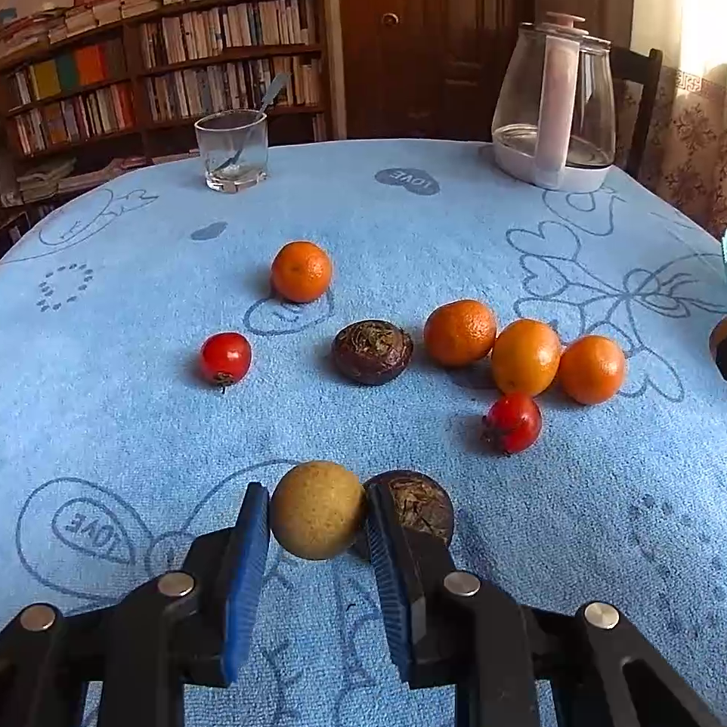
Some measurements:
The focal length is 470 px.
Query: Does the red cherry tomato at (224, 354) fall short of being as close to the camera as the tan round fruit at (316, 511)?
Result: yes
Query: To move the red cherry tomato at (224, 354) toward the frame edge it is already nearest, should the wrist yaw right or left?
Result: right
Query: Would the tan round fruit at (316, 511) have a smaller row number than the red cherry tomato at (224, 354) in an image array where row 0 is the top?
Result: no
